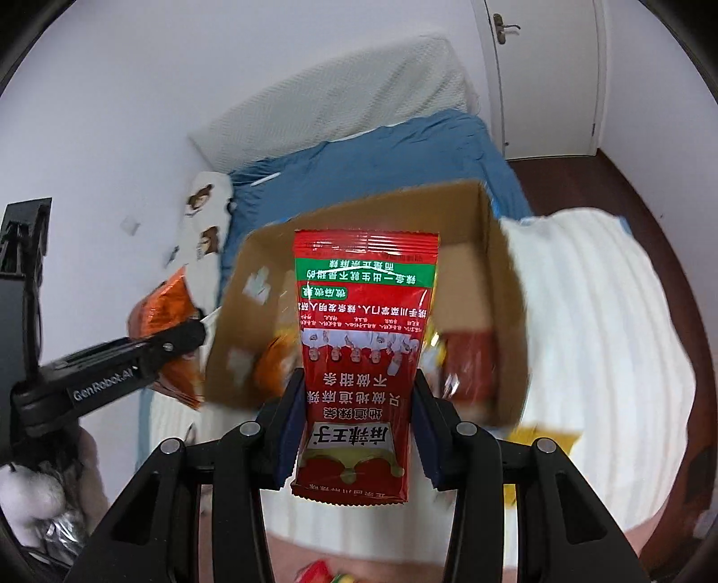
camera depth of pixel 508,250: 20.8 centimeters
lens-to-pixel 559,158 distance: 132.3 centimeters
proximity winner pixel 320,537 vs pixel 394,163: pixel 320,537
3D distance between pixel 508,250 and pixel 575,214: 22.4 centimeters
